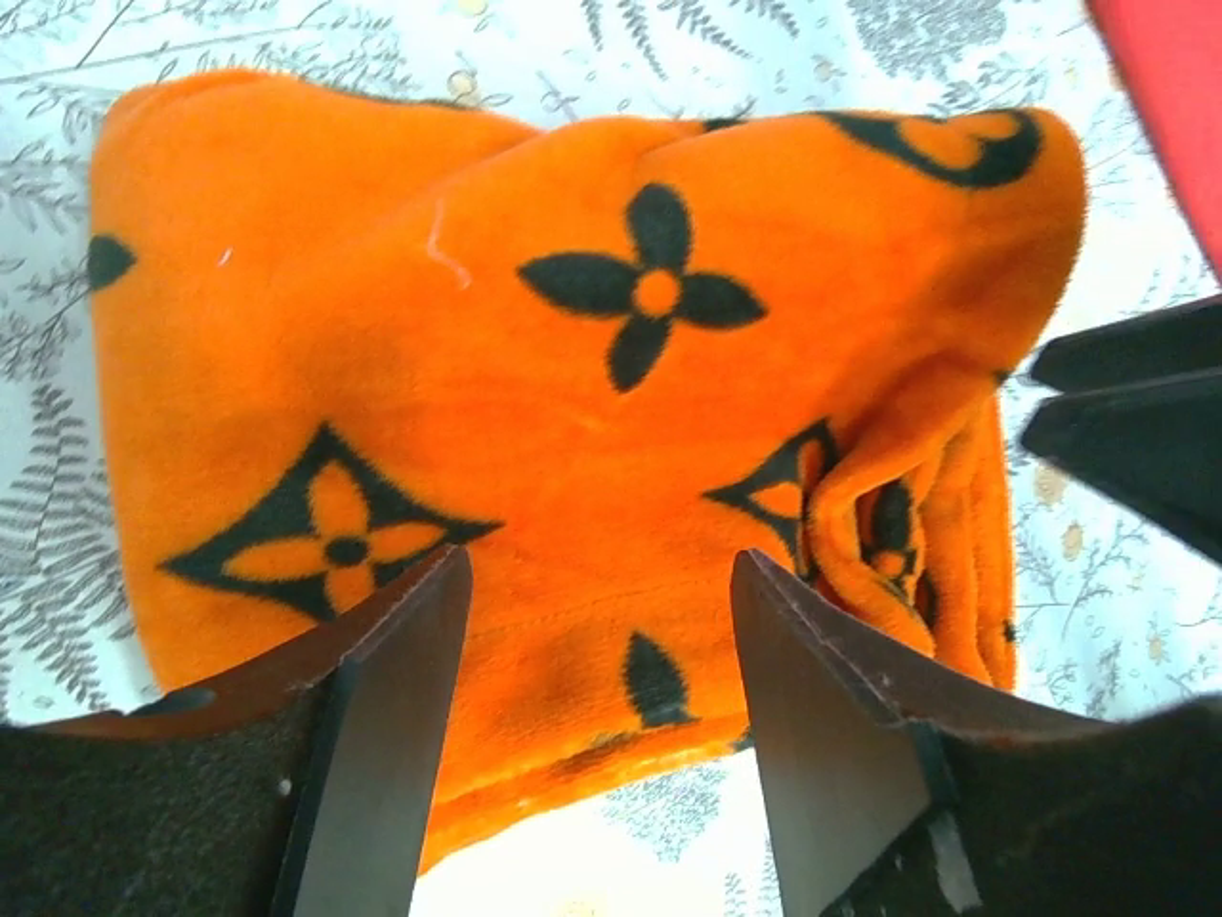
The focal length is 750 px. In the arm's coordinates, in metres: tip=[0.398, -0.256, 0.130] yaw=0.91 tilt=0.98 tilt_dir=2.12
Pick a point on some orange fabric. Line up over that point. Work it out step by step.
Orange fabric: pixel (613, 354)
Spot straight below the gripper: (506, 534)
Offset right in the image ≈ 0.027 m
Offset up in the image ≈ 0.048 m
Image right, in the arm's axes = (cos(yaw), sin(yaw)) = (cos(0.91), sin(0.91)) = (0.614, 0.790)
Image up, in the arm's axes = (-sin(yaw), cos(yaw)) = (-0.790, 0.614)
Move = offset right * image right + offset up * image up = 0.027 * (0.614, 0.790) + 0.048 * (-0.790, 0.614) = (-0.021, 0.051) m
Goal = tip + move = (0.398, -0.256) + (-0.021, 0.051) = (0.377, -0.205) m
Length of the move = sqrt((-0.021)^2 + 0.051^2) = 0.055 m
Lined up before the move (within 0.02 m)? 0.055 >= 0.02, so no
